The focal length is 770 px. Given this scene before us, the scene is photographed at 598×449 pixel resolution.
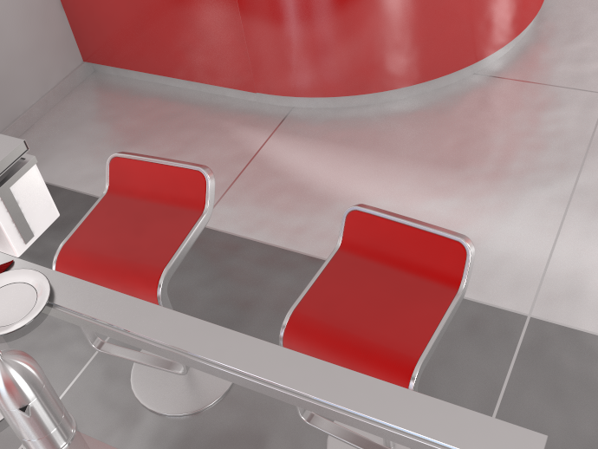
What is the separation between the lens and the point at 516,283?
3.03 meters

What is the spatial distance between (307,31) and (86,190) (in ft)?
4.40

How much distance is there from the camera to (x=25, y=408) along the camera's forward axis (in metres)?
1.62

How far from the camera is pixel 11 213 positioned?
114 centimetres

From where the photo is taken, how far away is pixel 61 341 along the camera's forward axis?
1.81 m

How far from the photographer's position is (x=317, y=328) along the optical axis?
2.07 m

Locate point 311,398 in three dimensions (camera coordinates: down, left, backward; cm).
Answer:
(36, -3, -161)

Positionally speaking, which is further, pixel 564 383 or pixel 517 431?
pixel 564 383

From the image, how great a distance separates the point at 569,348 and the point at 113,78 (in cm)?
304

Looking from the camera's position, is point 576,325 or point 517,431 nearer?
point 517,431

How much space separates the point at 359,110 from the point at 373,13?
0.56 meters

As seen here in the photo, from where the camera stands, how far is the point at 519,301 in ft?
9.72

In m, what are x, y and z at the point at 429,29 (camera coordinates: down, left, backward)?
(-0.96, -0.64, -3.72)

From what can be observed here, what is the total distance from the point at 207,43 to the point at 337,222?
4.18 feet

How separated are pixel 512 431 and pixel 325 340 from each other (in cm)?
66

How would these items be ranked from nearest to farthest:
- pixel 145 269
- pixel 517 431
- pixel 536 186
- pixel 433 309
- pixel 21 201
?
pixel 21 201
pixel 517 431
pixel 433 309
pixel 145 269
pixel 536 186

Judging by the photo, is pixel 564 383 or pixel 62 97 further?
pixel 62 97

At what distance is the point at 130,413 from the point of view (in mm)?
1643

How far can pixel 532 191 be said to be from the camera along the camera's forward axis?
11.1ft

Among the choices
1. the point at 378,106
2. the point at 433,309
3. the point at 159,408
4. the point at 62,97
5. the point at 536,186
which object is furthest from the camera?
the point at 62,97

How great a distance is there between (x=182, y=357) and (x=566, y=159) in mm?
2385

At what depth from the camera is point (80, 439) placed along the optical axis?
1.61 m

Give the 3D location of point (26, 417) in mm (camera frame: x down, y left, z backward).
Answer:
(369, 522, -1497)
